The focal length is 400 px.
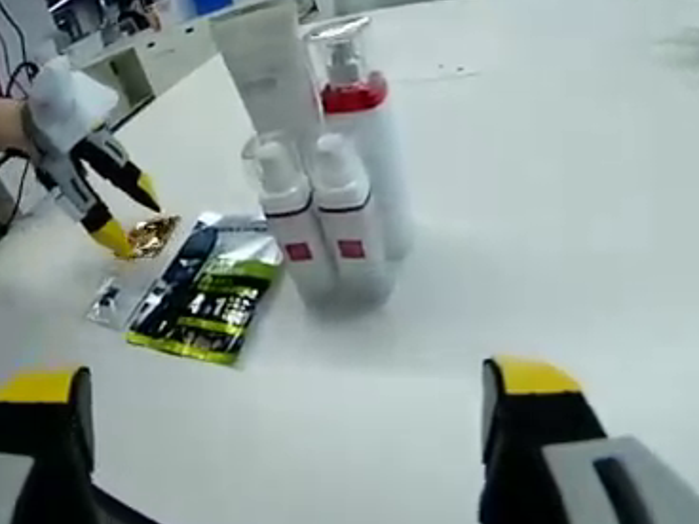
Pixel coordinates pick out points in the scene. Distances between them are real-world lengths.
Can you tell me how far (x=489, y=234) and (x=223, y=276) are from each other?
21.3cm

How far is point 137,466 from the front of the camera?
206mm

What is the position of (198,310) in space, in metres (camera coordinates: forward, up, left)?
(0.295, -0.040, 0.115)

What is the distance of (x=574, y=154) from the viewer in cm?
32.9

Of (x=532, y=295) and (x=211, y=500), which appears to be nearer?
(x=211, y=500)

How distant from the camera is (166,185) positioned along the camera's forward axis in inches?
18.59

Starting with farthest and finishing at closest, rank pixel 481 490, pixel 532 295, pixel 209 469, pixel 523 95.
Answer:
pixel 523 95 > pixel 532 295 > pixel 209 469 > pixel 481 490

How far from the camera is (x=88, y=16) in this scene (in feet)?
12.552

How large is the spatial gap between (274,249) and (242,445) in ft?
0.553

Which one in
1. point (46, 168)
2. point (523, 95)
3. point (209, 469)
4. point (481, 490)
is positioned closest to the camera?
point (481, 490)

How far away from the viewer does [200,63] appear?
2506 millimetres

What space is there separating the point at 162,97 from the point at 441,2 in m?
0.789

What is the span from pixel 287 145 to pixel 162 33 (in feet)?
9.938

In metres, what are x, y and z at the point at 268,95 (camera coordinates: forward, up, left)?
(0.232, 0.104, 0.050)

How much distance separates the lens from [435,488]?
0.175 m

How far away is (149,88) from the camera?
3209mm

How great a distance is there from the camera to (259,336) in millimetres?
272

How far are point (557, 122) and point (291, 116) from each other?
0.990ft

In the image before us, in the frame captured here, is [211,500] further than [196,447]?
No

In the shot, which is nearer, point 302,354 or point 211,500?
point 211,500

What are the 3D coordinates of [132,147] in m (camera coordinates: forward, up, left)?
(0.622, 0.200, 0.391)

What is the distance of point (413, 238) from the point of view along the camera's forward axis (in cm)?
30.3

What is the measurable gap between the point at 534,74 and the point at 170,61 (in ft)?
9.596
